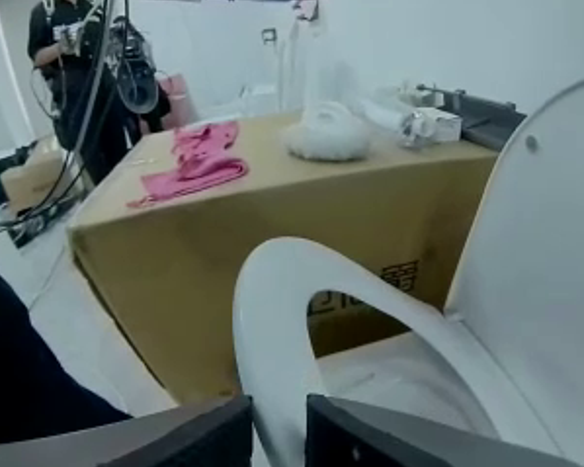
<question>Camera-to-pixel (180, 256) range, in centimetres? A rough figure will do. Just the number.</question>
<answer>41</answer>
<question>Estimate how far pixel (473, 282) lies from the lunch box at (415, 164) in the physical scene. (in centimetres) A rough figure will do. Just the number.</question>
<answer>No lunch box in view</answer>
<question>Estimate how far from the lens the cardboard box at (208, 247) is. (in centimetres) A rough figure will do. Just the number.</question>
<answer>41</answer>
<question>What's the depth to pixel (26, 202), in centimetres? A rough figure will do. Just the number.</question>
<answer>208</answer>
